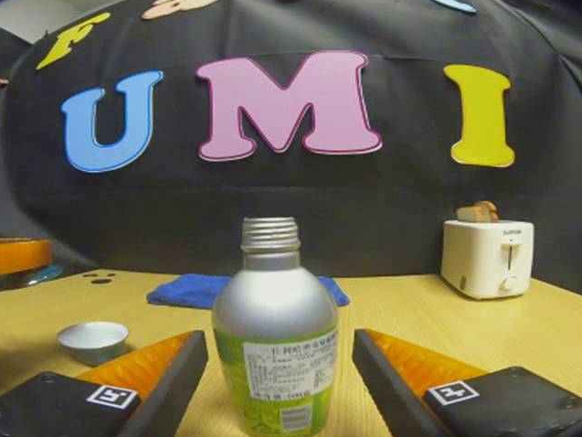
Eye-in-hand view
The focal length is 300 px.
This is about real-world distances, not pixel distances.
The straight-line distance between the point at (448, 137) and the point at (365, 431) is 0.60 m.
Depth-wise, the point at (235, 328) exceeds the point at (405, 379) by 0.04 m.
The camera's distance to the point at (448, 137) is greater than its distance to the point at (365, 431) by 0.40 m.
Between the point at (334, 67) and the point at (269, 356), the one that lies farther from the camera is the point at (334, 67).
